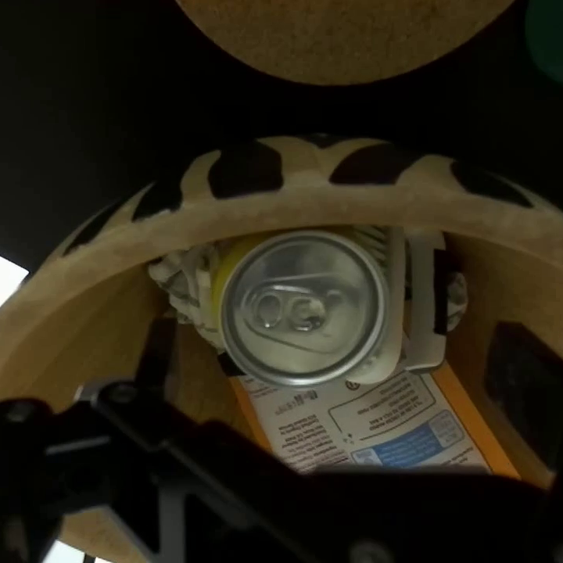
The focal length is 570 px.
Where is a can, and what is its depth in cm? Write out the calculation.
Pixel: (299, 288)
Edges: (217, 314), (387, 302)
Apparent size = sqrt((387 - 217)^2 + (314 - 302)^2) = 170 px
Physical size: about 5.5 cm
Depth = focal length * physical size / apparent size = 570 * 5.5 / 170 = 18.4 cm
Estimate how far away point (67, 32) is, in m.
0.279
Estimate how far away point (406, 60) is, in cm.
27.7
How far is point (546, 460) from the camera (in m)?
0.133
